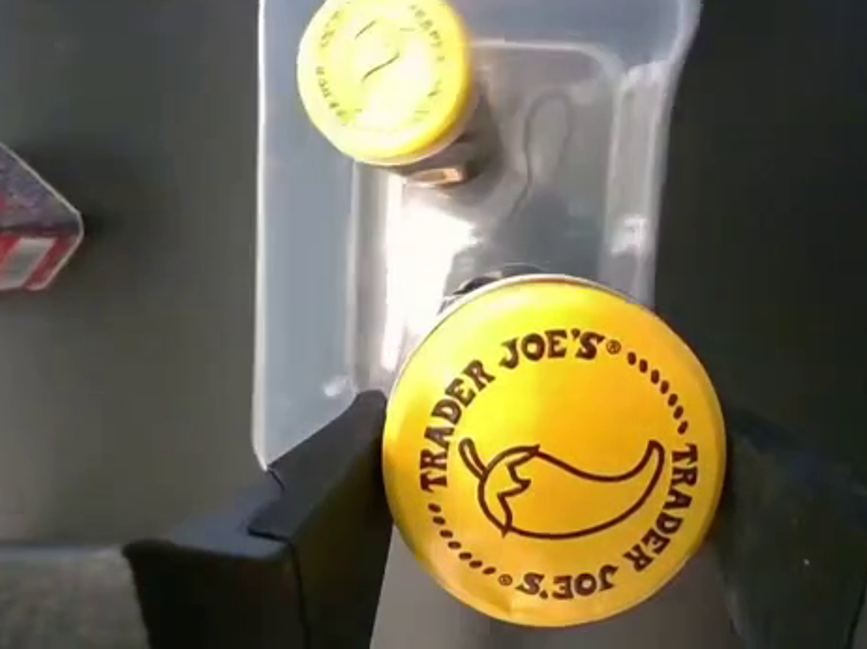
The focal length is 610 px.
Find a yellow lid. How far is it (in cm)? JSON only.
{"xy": [556, 432], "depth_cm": 8.0}
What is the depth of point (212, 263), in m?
0.296
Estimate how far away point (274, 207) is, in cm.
29.0
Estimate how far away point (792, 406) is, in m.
0.282
